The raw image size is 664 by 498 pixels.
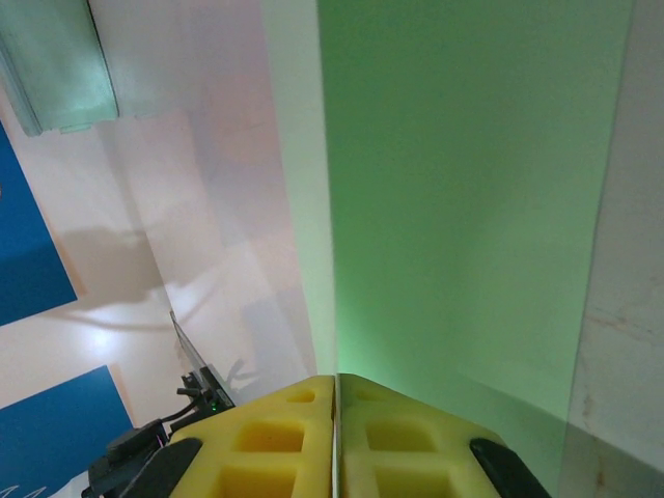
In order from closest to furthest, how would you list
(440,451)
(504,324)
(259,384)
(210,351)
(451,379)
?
(440,451)
(504,324)
(451,379)
(259,384)
(210,351)

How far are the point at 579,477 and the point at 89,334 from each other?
0.729m

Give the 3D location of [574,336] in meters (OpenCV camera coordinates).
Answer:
(0.043, 0.015, 0.071)

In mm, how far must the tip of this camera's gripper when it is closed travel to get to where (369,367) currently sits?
49

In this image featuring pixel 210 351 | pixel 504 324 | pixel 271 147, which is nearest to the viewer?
pixel 504 324

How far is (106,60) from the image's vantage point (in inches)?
16.14

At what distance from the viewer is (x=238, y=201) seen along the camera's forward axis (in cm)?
20.3

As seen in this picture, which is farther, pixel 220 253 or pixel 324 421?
pixel 220 253

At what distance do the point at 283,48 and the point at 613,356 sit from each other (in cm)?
11.1

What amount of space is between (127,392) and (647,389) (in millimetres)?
787

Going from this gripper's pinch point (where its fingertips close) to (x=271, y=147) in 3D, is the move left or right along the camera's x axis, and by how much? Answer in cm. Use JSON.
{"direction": "left", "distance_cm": 2.3}

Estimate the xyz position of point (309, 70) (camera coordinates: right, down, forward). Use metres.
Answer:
(-0.006, -0.049, 0.111)

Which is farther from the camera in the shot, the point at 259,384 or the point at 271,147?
the point at 259,384

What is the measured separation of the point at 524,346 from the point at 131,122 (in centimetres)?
43.5

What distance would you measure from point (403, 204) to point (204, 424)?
0.063m

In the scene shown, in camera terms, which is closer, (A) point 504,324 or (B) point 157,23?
(A) point 504,324

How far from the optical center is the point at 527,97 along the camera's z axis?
6.3cm

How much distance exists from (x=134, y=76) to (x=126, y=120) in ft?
0.437

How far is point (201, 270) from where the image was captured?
0.347 metres

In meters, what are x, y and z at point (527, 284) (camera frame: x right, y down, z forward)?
(0.037, 0.007, 0.075)

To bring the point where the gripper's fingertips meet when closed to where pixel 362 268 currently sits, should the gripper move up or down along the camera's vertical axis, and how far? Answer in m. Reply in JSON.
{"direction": "up", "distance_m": 0.028}

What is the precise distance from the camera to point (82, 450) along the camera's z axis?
0.675 meters

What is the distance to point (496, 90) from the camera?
0.067 m

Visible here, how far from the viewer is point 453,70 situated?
0.238 feet

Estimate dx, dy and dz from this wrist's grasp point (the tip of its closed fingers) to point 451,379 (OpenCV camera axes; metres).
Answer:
(0.030, 0.000, 0.010)

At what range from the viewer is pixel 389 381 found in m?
0.133

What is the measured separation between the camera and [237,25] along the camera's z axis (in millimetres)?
140
